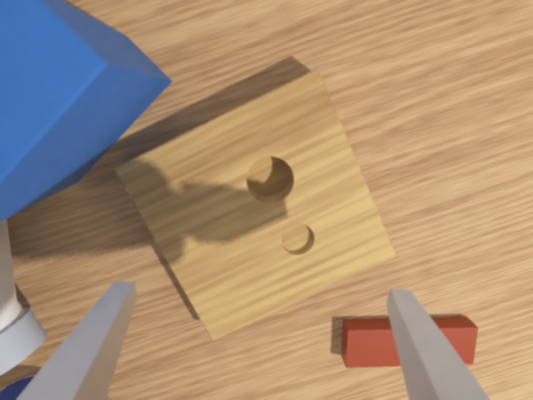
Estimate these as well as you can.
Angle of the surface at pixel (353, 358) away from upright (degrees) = 90°
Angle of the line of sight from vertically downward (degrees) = 14°
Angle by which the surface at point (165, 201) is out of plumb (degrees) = 90°
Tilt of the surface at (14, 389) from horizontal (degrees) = 90°
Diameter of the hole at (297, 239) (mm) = 14 millimetres
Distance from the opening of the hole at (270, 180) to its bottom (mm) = 14 millimetres
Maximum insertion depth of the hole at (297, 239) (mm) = 3 millimetres
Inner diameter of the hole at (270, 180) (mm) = 19 millimetres
